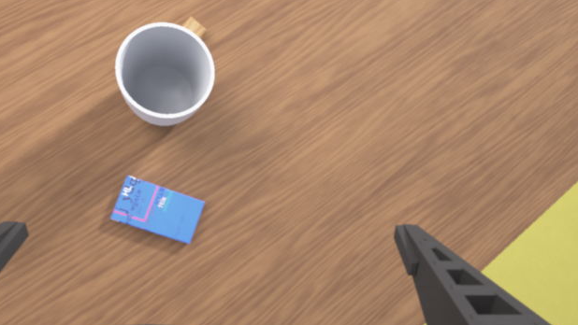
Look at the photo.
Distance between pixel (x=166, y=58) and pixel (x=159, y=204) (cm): 12.3
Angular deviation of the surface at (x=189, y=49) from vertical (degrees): 2
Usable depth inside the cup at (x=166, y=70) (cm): 8.5
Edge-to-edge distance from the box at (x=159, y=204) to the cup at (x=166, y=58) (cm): 4.8
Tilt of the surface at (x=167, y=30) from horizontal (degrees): 88
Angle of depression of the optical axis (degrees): 73
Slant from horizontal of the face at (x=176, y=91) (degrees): 0
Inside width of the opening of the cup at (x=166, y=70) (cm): 6.1
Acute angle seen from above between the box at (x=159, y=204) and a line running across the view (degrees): 20
